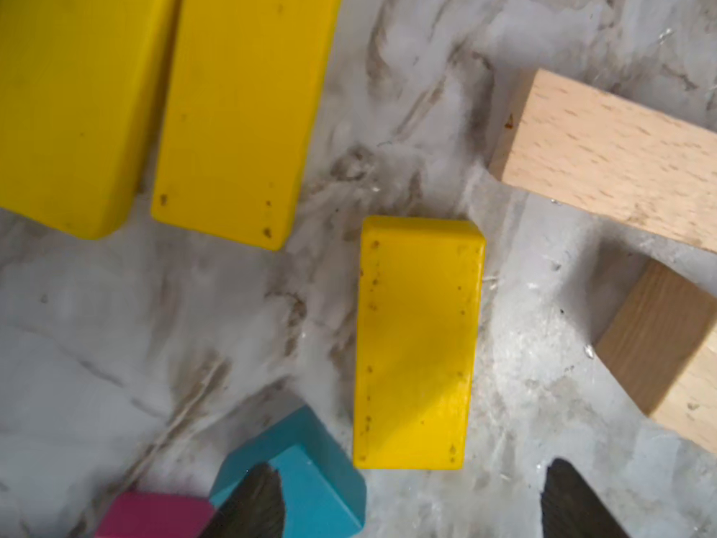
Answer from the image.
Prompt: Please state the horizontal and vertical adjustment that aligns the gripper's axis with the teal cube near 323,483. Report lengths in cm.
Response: Left 2.3 centimeters, then down 2.4 centimeters.

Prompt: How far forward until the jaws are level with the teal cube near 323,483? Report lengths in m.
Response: Approximately 0.017 meters.

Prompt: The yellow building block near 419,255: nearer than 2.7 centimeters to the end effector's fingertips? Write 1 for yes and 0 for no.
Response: 0

